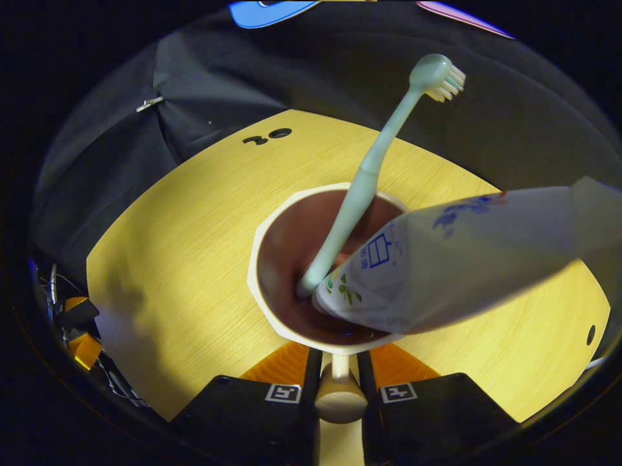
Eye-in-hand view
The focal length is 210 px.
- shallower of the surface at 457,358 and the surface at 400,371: the surface at 400,371
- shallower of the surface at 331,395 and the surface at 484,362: the surface at 331,395
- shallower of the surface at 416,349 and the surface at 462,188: the surface at 416,349
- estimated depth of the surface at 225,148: 45.4 cm
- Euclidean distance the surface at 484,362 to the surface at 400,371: 16.7 cm
